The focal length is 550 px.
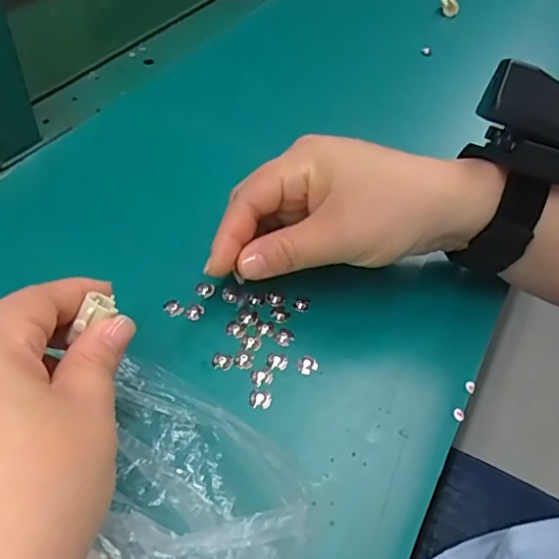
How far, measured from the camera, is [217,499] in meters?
0.226

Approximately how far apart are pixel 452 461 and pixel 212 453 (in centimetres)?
33.3

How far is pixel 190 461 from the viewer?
0.237m

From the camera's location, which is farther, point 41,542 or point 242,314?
point 242,314

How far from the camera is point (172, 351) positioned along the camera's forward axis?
0.274 meters

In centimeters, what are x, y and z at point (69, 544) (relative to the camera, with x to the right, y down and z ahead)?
(-5.6, 7.1, 14.7)

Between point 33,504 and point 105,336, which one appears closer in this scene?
point 33,504

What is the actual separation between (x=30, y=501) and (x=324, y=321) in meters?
0.179

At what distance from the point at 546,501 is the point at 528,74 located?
37.3 cm

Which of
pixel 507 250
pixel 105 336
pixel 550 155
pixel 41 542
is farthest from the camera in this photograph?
pixel 507 250

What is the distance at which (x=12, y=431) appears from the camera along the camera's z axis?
15.2 centimetres

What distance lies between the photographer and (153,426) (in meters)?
0.245

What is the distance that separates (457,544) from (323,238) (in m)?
0.308

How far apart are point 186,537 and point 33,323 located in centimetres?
10.0

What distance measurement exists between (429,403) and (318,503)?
0.074 meters

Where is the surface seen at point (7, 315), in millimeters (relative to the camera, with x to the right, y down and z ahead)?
(-89, 12, 182)

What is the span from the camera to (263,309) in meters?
0.296

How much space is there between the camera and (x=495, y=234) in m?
0.272

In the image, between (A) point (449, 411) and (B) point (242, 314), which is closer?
(A) point (449, 411)

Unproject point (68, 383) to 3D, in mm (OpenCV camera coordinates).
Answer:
(-71, 35, 185)

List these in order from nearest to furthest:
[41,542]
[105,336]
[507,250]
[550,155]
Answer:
1. [41,542]
2. [105,336]
3. [550,155]
4. [507,250]

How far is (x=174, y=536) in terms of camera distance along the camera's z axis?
21.3 centimetres

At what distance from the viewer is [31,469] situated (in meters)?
0.149
